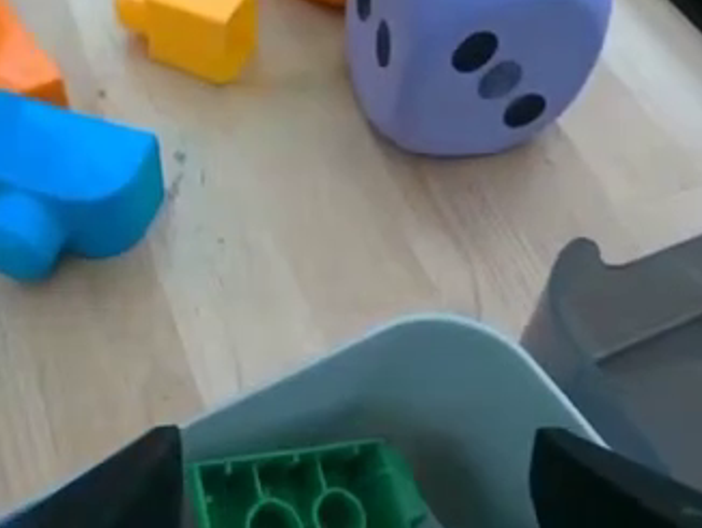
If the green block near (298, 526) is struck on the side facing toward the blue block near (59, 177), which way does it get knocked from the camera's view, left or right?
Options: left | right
right
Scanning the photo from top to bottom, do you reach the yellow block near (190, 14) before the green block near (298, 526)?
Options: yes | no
yes
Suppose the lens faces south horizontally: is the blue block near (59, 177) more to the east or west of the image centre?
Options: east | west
east
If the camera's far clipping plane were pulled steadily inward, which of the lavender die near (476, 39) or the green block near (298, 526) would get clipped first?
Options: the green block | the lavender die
the lavender die
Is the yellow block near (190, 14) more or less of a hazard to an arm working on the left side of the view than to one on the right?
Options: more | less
more
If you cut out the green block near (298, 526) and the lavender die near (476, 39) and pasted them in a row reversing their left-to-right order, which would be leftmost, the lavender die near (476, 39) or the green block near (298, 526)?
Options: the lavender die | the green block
the lavender die
